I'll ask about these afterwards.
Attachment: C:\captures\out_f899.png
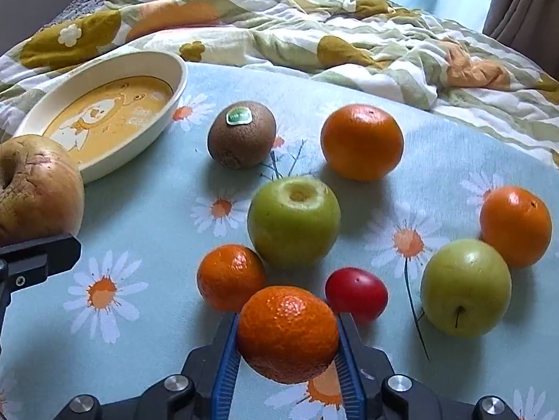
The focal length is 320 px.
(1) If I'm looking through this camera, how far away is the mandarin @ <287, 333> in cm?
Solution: Measured from the camera, the mandarin @ <287, 333> is 9.6cm away.
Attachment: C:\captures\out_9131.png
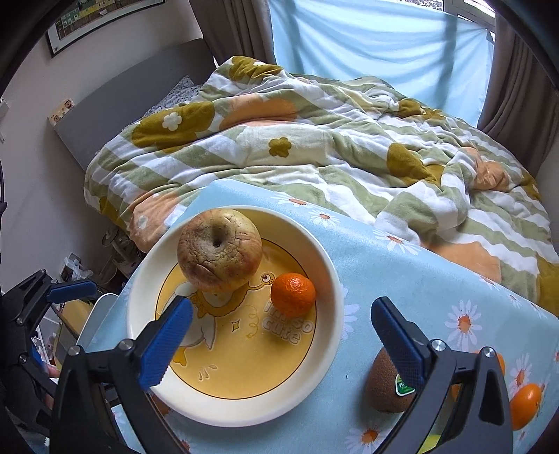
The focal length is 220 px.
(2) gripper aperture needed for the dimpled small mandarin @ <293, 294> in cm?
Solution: Side to side, the width of the dimpled small mandarin @ <293, 294> is about 3.6cm.
